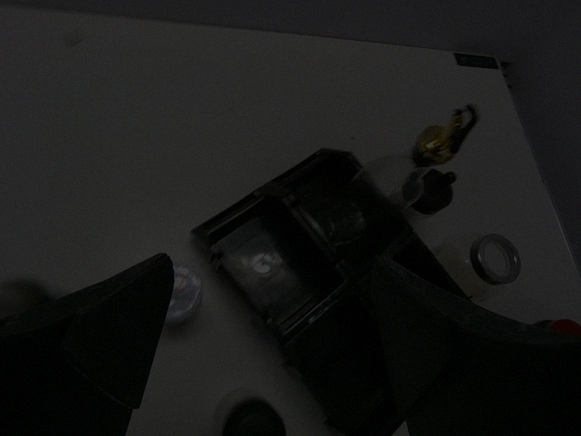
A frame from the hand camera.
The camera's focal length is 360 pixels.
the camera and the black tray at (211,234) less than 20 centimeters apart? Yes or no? no
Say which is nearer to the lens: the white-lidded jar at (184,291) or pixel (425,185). the white-lidded jar at (184,291)
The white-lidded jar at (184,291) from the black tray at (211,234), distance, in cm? approx. 10.4 centimeters
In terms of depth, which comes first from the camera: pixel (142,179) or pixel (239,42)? pixel (142,179)
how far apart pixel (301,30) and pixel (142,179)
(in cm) approx. 40.2 centimeters
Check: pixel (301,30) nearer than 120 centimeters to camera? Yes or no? yes
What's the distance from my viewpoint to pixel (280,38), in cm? approx. 64.2 centimeters
